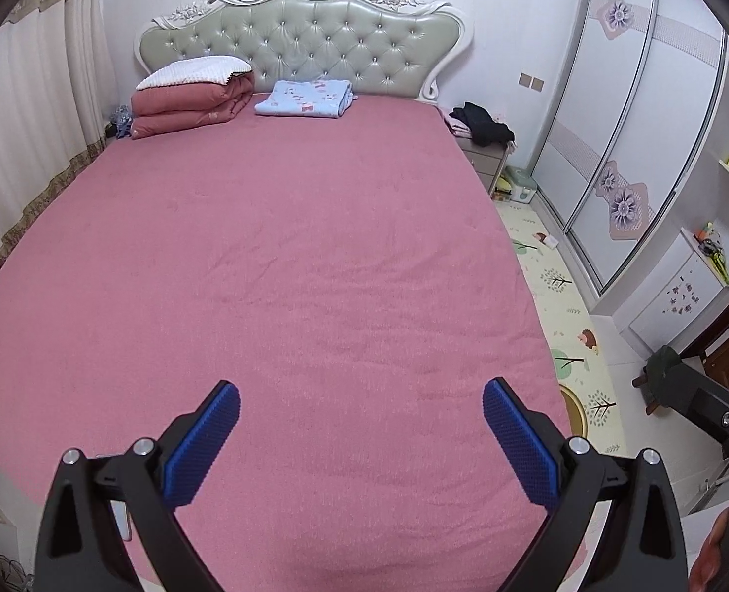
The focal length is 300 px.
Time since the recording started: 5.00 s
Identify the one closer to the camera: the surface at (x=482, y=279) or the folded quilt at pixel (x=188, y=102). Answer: The surface at (x=482, y=279), it seems.
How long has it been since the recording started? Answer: It has been 5.00 s since the recording started.
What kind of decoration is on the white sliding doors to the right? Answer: Purple flower designs
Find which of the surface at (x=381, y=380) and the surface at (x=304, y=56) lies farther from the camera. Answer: The surface at (x=304, y=56) is the farther one.
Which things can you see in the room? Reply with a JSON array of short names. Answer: ["bed", "tufted headboard", "folded bedding", "curtain", "nightstand", "sliding wardrobe doors", "floor mat", "white cabinet", "robot grippers"]
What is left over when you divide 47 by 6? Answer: The remainder is 5.
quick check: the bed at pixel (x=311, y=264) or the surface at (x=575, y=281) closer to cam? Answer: Should be the bed at pixel (x=311, y=264).
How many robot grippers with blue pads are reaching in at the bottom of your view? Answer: There are two of them.
